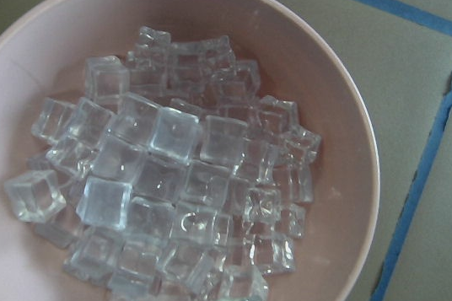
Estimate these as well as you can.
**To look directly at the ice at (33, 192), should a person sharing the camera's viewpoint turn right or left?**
Left.

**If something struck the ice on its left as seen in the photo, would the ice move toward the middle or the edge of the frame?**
The middle.

